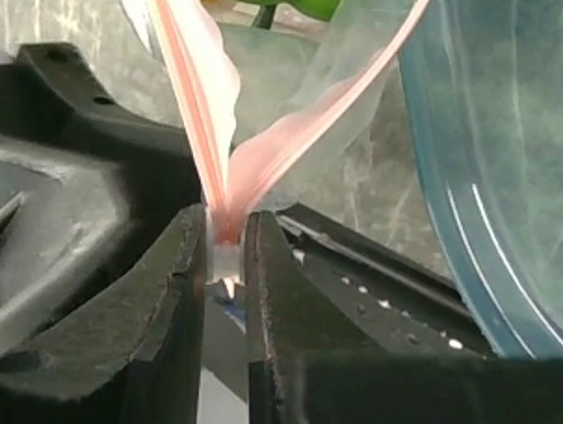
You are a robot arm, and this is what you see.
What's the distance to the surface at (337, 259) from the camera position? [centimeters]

Around 34.4 centimeters.

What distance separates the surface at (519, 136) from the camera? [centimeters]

I'd estimate 24.3 centimeters.

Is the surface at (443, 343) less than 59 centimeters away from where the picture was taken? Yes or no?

yes

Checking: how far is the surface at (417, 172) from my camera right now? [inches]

That's 11.2 inches.

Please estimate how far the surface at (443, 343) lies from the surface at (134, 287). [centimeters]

Roughly 21.3 centimeters.

